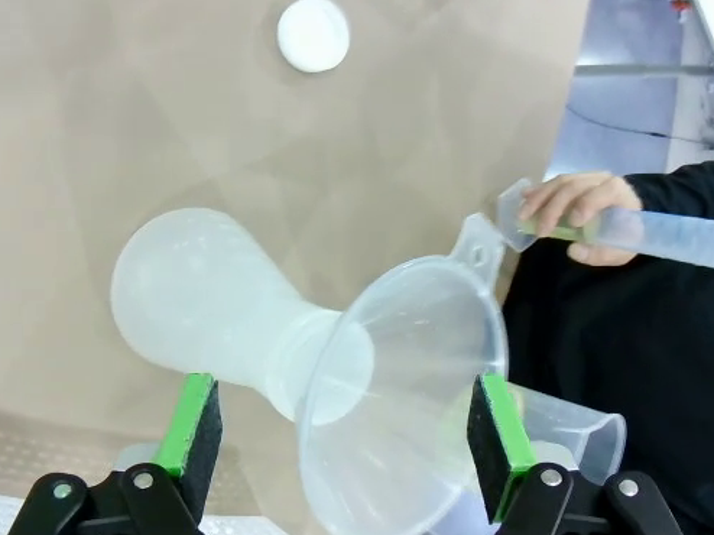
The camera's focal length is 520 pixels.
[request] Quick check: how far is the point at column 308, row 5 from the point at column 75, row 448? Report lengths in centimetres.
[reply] 34.9 cm
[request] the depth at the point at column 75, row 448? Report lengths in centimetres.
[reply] 29.9 cm
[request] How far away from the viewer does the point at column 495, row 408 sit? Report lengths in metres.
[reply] 0.130 m
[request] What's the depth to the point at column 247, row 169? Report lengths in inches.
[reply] 13.6 in
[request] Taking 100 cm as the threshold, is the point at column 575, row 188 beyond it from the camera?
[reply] Nope
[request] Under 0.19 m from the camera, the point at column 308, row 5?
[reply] Nope
